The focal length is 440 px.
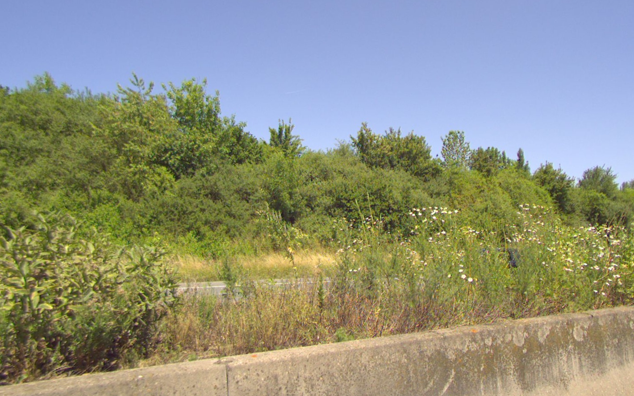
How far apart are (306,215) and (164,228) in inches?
365

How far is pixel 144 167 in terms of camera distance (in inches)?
995

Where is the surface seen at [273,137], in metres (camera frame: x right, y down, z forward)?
(-3.98, -5.22, 40.35)

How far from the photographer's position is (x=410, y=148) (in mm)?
37171

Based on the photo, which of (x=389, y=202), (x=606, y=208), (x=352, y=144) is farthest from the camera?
(x=606, y=208)

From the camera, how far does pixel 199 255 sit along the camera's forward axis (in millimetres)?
22494

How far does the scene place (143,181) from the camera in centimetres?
2511

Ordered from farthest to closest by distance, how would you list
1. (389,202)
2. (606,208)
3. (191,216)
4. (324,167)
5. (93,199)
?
1. (606,208)
2. (324,167)
3. (389,202)
4. (191,216)
5. (93,199)

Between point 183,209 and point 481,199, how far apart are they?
24.4 metres

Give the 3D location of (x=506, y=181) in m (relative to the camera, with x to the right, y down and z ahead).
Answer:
(17.83, -1.46, 41.37)

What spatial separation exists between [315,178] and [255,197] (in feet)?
18.1

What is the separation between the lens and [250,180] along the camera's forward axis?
28.8 meters

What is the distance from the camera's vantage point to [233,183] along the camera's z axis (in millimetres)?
27453

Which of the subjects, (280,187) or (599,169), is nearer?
(280,187)

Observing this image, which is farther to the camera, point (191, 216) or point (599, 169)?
point (599, 169)

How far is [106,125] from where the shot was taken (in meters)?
26.4

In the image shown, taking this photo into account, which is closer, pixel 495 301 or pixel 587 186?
pixel 495 301

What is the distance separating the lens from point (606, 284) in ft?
15.3

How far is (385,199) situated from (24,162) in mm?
21329

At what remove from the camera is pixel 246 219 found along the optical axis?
88.8 feet

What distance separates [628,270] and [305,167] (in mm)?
27740

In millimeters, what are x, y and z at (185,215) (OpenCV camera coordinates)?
(-7251, 953, 24350)

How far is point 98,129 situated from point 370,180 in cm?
1688
